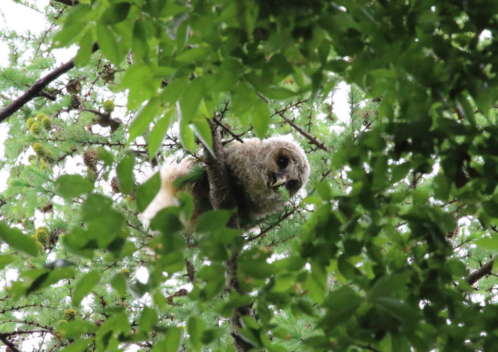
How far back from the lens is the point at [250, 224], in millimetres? Its depth is about 1083 mm.
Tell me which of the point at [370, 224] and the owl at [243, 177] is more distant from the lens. The owl at [243, 177] lies farther out.
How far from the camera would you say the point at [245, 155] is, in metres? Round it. It's roughly 1.04 m from the lens.
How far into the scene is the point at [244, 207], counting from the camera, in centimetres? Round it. I'd say 107 cm.
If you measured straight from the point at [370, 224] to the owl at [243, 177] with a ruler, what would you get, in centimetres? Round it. That's roughly 46 cm.
